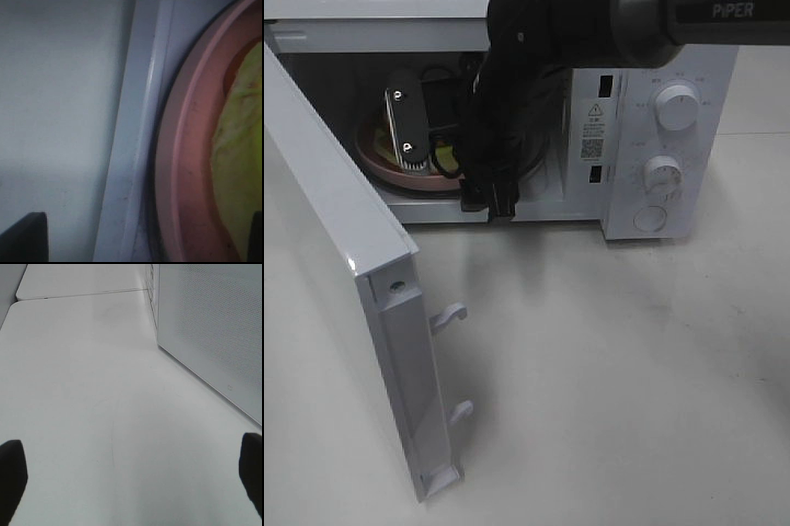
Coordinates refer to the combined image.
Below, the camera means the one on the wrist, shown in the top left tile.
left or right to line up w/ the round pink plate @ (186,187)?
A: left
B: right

B: right

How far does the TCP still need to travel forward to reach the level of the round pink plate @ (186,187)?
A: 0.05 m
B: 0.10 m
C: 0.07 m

C: 0.07 m

